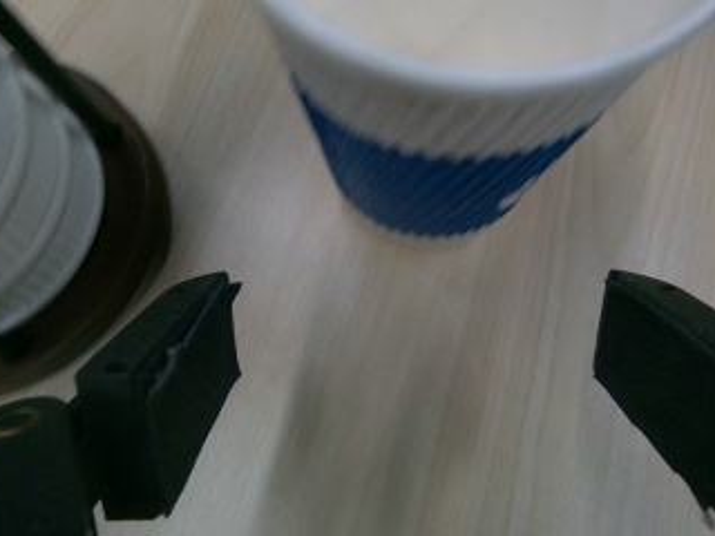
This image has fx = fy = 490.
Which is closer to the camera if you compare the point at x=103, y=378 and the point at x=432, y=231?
The point at x=103, y=378.

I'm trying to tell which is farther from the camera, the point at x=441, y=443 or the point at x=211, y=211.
The point at x=211, y=211.

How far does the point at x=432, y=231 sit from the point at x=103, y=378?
0.094 metres.

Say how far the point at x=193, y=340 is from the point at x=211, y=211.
0.080 metres.

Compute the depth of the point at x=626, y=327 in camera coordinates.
0.080 metres.

